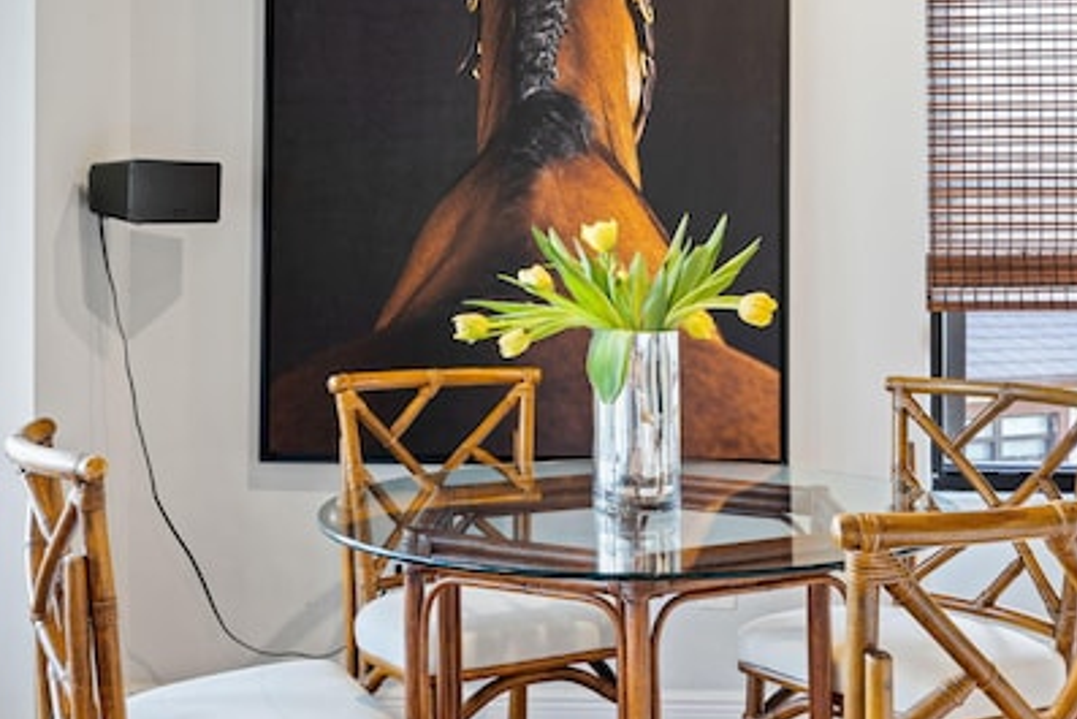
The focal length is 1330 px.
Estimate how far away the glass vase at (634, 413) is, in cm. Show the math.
Opposite edges: (638, 333), (638, 509)
Physical size ≈ 28.5 cm
Size in the image = 509 - 333 = 176 px
Distance from the camera = focal length · physical size / size in the image = 1330 · 28.5 / 176 = 215.4 cm
